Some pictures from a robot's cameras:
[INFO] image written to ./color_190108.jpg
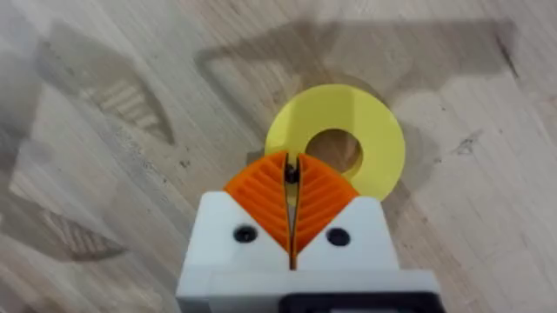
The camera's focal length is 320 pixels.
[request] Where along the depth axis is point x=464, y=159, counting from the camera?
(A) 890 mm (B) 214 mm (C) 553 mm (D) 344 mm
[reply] B
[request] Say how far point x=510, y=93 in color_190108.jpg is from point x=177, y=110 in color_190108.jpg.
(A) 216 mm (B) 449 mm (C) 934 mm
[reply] A
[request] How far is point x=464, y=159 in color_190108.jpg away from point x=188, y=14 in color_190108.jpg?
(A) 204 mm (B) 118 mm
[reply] A
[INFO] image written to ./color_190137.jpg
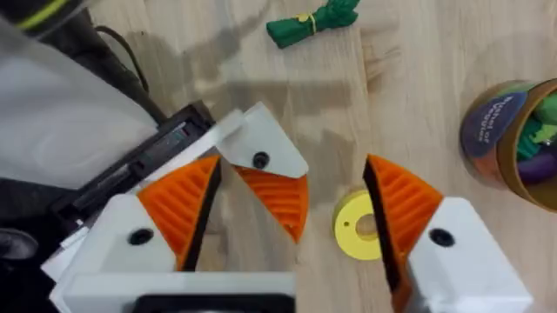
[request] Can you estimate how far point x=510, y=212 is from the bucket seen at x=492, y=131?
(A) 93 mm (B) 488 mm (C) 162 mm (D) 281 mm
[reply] C
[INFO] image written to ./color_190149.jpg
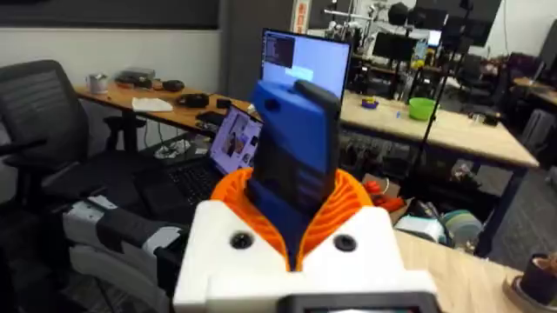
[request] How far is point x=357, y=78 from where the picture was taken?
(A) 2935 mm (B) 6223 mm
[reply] A
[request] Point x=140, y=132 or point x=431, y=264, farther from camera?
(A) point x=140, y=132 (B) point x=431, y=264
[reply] A
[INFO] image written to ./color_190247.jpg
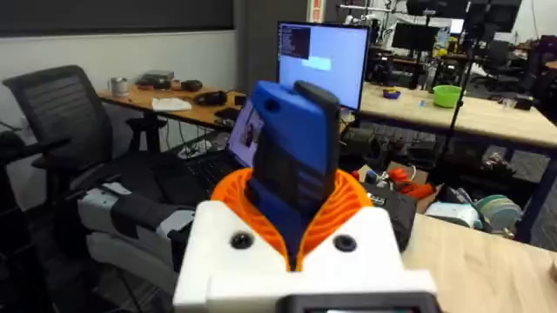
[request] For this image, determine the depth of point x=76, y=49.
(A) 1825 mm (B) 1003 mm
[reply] A
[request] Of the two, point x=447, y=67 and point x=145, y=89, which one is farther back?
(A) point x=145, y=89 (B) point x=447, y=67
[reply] B
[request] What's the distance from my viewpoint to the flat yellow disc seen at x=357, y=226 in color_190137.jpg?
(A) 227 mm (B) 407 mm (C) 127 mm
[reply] B
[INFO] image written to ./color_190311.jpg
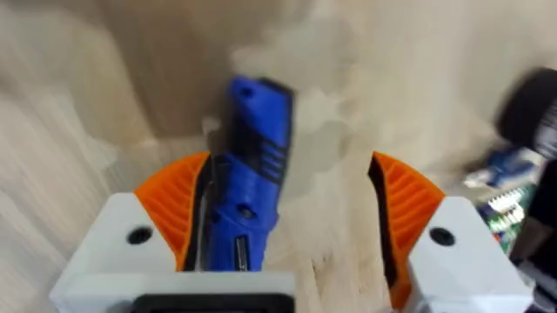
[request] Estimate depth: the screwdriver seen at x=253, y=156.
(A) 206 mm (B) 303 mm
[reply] A
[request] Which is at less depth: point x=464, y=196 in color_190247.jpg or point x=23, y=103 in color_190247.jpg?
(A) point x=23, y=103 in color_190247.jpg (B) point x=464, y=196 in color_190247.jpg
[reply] B
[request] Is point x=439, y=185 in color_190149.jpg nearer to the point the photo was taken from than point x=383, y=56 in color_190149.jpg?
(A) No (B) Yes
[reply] B
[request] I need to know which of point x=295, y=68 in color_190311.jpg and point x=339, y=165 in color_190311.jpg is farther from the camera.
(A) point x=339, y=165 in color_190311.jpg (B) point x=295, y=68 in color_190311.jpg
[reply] A
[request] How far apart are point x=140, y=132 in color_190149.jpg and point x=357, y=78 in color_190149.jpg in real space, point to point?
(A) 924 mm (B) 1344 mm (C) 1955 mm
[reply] C
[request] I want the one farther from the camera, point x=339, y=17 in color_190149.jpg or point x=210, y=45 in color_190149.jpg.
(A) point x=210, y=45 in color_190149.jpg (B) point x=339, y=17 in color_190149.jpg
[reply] B
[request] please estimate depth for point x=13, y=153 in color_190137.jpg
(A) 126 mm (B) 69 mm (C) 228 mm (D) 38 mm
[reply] A
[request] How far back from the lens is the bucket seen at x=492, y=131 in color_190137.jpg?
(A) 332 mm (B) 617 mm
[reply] A
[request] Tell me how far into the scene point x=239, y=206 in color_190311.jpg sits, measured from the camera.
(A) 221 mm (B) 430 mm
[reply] A
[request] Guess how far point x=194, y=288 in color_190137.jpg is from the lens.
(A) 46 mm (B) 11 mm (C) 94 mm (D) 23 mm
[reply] C
